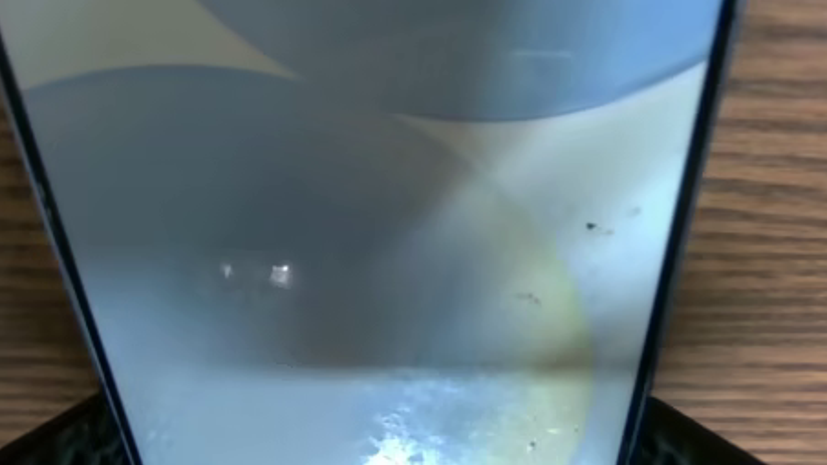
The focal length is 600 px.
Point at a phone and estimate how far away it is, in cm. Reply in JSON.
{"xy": [363, 88], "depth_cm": 5.8}
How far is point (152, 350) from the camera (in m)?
0.076
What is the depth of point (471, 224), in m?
0.065
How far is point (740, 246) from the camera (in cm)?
8.3
